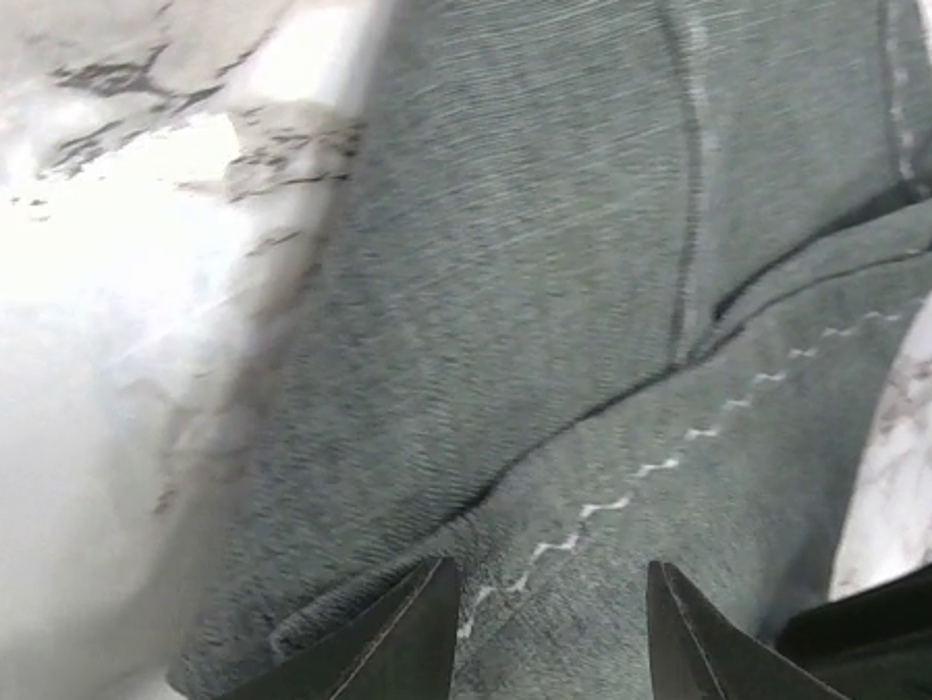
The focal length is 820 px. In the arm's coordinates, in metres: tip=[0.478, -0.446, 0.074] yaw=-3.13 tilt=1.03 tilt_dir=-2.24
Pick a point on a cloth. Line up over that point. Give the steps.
Cloth: pixel (646, 235)
Spot straight below the gripper: (459, 551)
Error right in the picture ≈ 0.060 m
Error up in the picture ≈ 0.068 m
Picture right, in the arm's axes = (cos(yaw), sin(yaw)) = (cos(-3.13), sin(-3.13)) = (-1.000, -0.012)
Picture up, in the arm's axes = (-sin(yaw), cos(yaw)) = (0.012, -1.000)
Move = error right × picture right + error up × picture up = 0.060 × (-1.000, -0.012) + 0.068 × (0.012, -1.000) = (-0.059, -0.069) m
New position = tip + move = (0.478, -0.446) + (-0.059, -0.069) = (0.419, -0.515) m
Length of the move = √((-0.059)² + (-0.069)²) = 0.091 m
Already lined up (within 0.02 m)? 0.091 ≥ 0.02, so no
